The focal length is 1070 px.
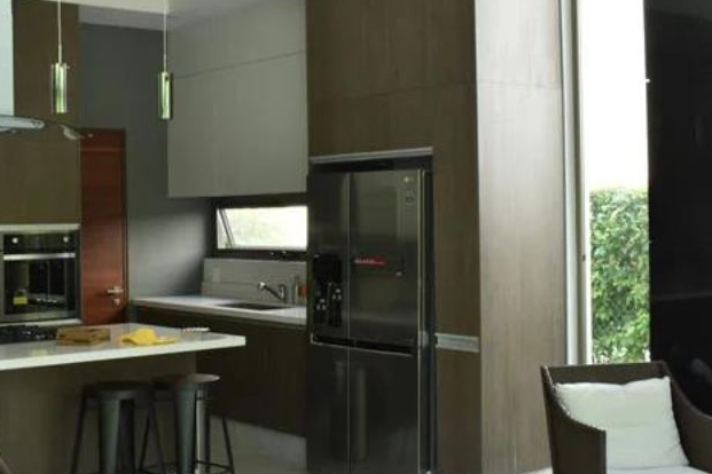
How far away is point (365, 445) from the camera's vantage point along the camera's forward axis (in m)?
5.91

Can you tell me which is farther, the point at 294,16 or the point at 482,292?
the point at 294,16

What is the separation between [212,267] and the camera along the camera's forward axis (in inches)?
326

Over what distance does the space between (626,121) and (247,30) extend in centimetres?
284

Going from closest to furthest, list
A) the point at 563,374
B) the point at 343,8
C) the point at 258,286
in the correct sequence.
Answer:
the point at 563,374, the point at 343,8, the point at 258,286

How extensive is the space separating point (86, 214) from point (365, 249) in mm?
3004

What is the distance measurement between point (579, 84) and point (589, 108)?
5.6 inches

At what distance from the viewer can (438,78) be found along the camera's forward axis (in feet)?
18.5

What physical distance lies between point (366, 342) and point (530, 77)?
167 cm

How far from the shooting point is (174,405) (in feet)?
17.3

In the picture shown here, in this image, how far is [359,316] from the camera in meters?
5.94

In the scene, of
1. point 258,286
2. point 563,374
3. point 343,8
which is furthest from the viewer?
point 258,286

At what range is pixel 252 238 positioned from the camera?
8192 mm

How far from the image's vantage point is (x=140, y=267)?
8.21 meters

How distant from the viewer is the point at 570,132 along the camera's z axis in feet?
19.5

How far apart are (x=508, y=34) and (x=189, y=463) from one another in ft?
8.87

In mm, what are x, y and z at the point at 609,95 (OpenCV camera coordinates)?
(1336, -754, 5849)

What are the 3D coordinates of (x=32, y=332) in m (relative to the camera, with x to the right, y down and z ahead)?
(-1.69, 0.50, 5.51)

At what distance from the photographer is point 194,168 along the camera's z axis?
804 centimetres

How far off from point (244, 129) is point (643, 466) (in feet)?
12.1

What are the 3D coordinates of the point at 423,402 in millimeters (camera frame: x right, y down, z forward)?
(344, 858, 5662)

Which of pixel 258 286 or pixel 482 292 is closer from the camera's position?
pixel 482 292

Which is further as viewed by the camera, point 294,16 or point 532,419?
point 294,16
